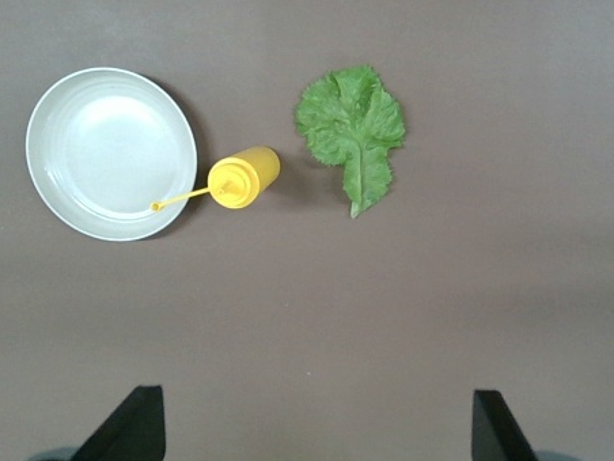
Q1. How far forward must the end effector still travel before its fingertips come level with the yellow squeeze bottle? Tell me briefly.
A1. Approximately 32.0cm.

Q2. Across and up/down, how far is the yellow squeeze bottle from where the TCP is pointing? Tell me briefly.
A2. Shift 8.8cm to the left and 5.3cm up.

